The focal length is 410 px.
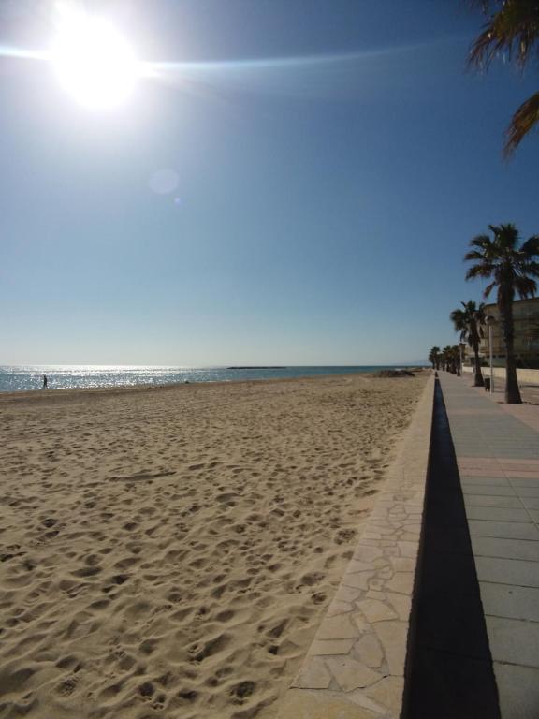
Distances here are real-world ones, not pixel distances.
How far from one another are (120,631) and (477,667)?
90.4 inches

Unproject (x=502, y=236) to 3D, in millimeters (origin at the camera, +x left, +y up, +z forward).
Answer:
(-9247, 4874, 16062)

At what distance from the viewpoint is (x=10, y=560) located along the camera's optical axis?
12.5 ft

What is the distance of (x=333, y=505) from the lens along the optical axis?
5.07 m

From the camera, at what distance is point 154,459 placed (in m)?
7.65

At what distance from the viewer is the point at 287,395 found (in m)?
24.7

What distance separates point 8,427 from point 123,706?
12045mm

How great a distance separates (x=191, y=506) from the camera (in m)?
5.16

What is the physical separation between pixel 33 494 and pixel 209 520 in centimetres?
275

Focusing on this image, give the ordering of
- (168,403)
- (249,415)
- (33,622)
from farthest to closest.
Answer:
(168,403)
(249,415)
(33,622)

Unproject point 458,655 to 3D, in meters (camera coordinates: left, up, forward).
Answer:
(-1.14, -1.79, 2.45)

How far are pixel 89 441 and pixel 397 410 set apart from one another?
1040cm

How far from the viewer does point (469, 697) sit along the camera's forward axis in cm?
214

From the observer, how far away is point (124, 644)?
8.84ft

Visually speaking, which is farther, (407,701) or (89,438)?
(89,438)

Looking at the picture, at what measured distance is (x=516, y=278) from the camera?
52.7 ft

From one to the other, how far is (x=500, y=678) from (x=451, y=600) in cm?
74

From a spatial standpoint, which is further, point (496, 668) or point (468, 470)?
point (468, 470)

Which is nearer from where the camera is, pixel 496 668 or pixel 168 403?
pixel 496 668

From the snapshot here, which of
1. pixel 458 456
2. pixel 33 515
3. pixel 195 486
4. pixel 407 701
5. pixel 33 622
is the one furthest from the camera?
pixel 458 456

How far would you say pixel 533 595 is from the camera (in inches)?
117

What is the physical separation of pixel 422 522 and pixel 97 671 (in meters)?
2.89

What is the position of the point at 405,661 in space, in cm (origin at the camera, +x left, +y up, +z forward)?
(-70, -156, 209)
